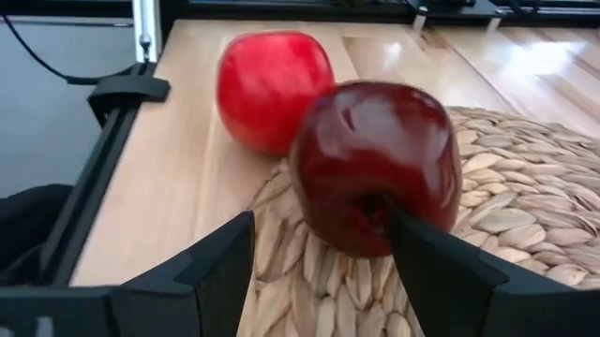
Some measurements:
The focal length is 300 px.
Tell me if the tool tip is pointed at the red apple at (273, 89) with no more than 2 centimetres of miss. (yes/no)

no

How far should the end effector advance along its axis to be level with the red apple at (273, 89) (cm)? A rough figure will do.

8 centimetres

